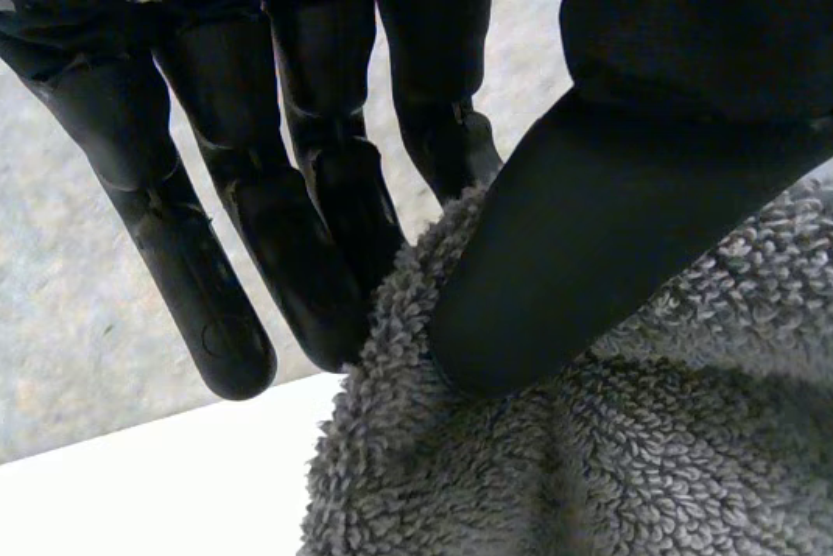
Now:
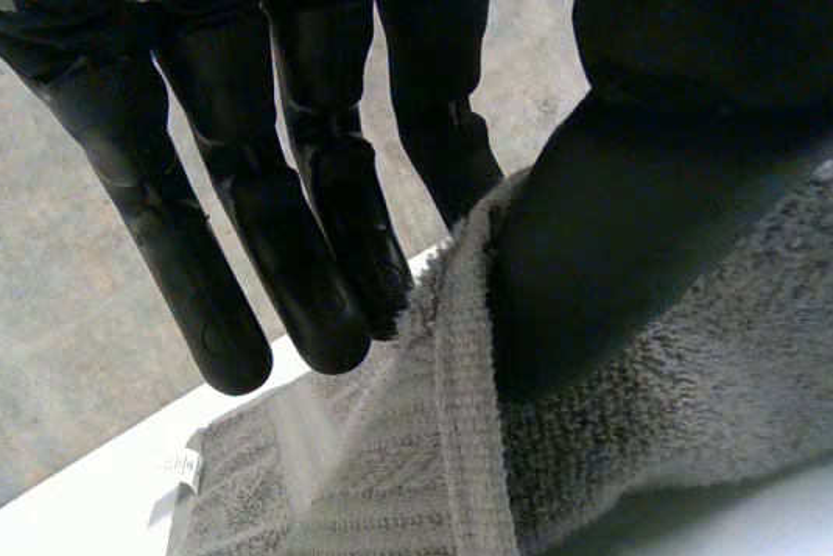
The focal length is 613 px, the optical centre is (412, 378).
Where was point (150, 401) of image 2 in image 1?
out of view
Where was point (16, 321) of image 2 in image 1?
out of view
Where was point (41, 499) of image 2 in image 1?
out of view
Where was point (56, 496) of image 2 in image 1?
out of view
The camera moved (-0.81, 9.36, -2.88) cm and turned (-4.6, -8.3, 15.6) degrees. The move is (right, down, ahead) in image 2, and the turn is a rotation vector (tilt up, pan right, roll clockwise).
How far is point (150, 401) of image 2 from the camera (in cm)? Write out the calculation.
Same point in image 1: out of view, so can't triangulate
Depth by eye ≈ 64.4 cm
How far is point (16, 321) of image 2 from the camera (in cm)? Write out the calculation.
Same point in image 1: out of view, so can't triangulate
Depth by eye ≈ 58.9 cm
